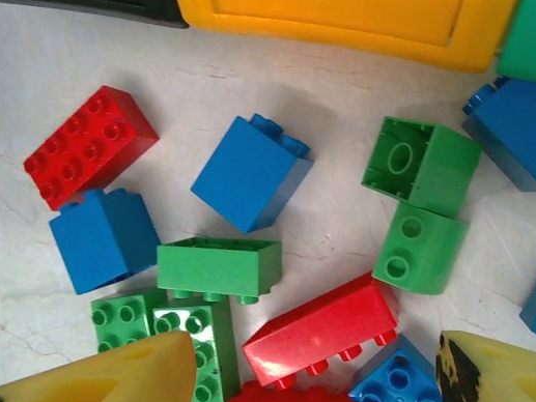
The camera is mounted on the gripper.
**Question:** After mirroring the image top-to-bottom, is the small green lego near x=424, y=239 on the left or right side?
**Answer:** right

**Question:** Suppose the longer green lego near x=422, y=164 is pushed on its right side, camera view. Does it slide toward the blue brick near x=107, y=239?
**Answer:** yes

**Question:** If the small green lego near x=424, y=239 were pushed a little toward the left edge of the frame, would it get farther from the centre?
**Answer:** no

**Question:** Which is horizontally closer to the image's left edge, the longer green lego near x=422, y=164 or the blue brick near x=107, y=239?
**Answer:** the blue brick

